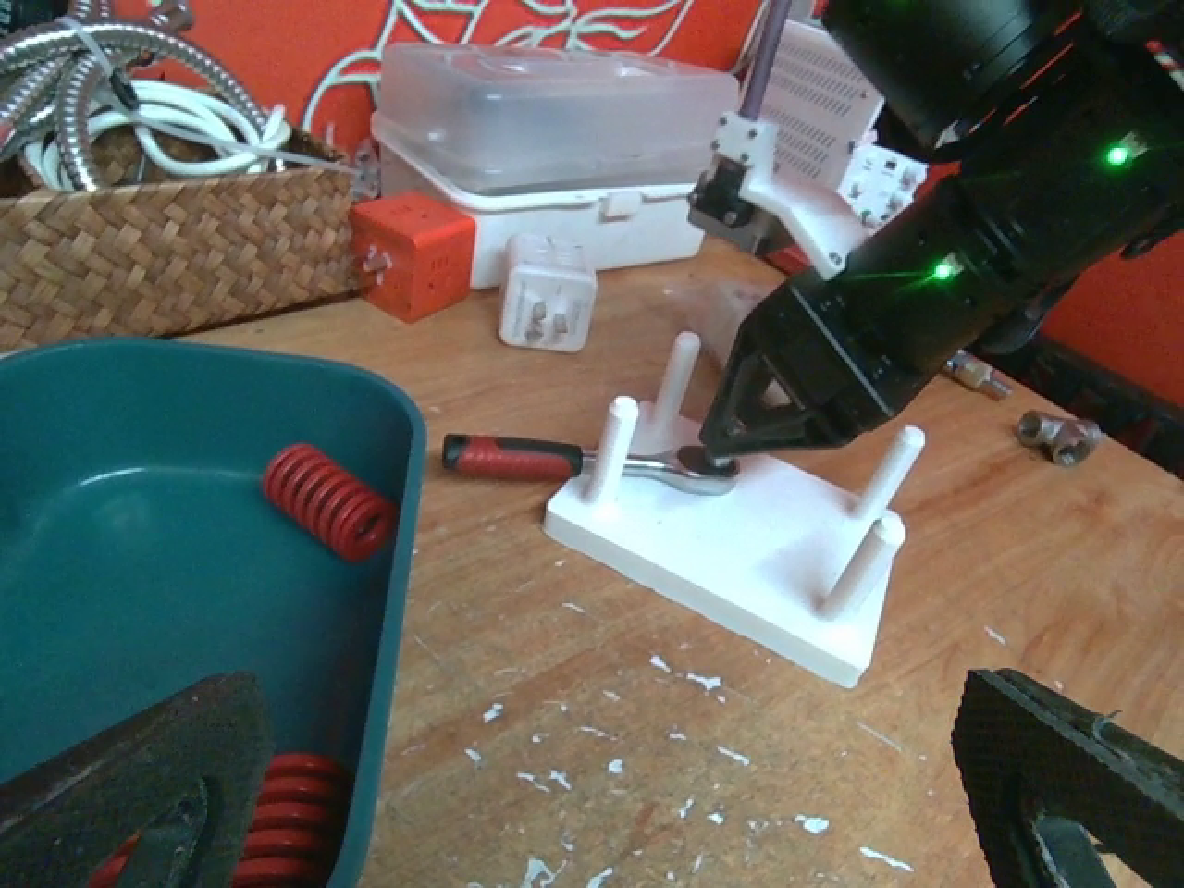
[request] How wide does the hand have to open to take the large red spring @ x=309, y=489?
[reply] The large red spring @ x=309, y=489 has a width of 2.9 cm.
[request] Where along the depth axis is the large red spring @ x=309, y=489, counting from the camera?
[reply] Seen from the camera, the large red spring @ x=309, y=489 lies at a depth of 29.8 cm.
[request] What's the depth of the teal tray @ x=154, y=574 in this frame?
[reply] The depth of the teal tray @ x=154, y=574 is 28.0 cm.
